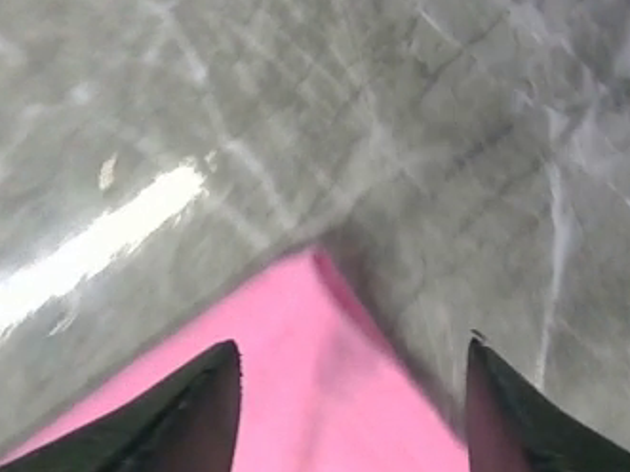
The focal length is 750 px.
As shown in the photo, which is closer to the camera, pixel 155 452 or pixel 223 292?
pixel 155 452

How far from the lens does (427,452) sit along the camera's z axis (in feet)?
0.72

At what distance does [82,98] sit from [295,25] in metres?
0.06

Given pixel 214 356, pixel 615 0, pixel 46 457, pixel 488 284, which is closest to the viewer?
pixel 46 457

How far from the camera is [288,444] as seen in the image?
0.22 m

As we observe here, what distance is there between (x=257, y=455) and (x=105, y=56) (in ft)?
0.40

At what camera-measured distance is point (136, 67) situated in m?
0.20

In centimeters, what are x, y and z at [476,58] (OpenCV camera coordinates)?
(4.2, -4.6, 19.3)

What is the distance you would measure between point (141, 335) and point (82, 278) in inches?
0.91

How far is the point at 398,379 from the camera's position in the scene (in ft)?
0.71

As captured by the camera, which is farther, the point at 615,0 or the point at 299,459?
the point at 299,459

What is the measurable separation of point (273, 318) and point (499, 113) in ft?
0.28

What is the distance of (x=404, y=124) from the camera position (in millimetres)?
199

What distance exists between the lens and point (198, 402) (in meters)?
0.12

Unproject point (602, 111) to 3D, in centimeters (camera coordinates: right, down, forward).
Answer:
(7.5, -3.3, 19.2)

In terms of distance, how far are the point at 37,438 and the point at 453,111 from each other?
15.8 centimetres

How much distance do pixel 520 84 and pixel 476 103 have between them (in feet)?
0.04

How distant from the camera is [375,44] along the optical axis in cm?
19.5

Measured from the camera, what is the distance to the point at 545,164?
197mm

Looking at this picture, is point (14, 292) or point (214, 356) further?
point (14, 292)

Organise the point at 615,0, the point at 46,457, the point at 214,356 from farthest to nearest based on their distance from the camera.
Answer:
the point at 615,0
the point at 214,356
the point at 46,457

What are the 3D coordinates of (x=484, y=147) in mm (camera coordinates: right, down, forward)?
(45, -23, 198)

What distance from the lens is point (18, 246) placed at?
21.8 centimetres
